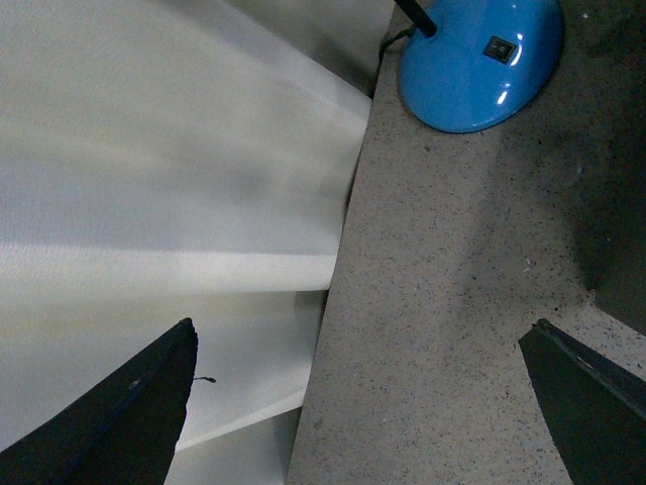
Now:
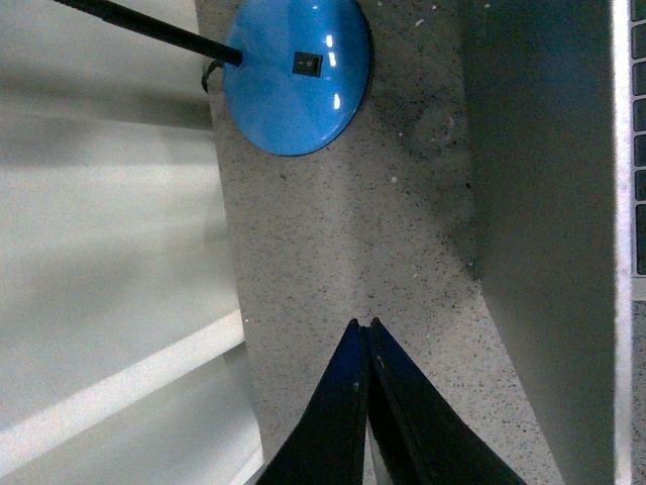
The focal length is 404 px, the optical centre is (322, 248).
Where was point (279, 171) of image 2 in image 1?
[425, 142]
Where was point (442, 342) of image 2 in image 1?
hidden
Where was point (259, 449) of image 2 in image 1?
[302, 391]
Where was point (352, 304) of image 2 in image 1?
[452, 280]
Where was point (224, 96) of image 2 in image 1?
[399, 64]
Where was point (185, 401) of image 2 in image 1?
[265, 314]
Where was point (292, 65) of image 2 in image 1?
[483, 47]
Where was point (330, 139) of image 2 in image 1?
[486, 126]
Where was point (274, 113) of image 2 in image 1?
[445, 87]
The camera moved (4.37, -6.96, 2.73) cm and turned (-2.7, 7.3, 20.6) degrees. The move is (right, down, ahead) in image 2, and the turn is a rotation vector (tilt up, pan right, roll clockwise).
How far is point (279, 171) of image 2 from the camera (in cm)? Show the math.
Match in image 1: (425, 142)
Lens distortion: small
Without the rotation = (425, 142) rotated by (2.7, -7.3, -20.6) degrees = (327, 103)
Shift in y = 103 - 171 = -68 px
Pixels from centre = 103 - 248 = -145 px
Depth = (focal length × move down - pixels from centre × move ahead) / shift = (404 × (-6.96) - (-145) × 2.73) / (-68) = (-2811.84 - (-395.85)) / (-68) = -2415.99 / (-68) = 35.5 cm
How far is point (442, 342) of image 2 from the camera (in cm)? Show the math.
Match in image 1: hidden, so can't triangulate
Estimated depth ≈ 30.5 cm
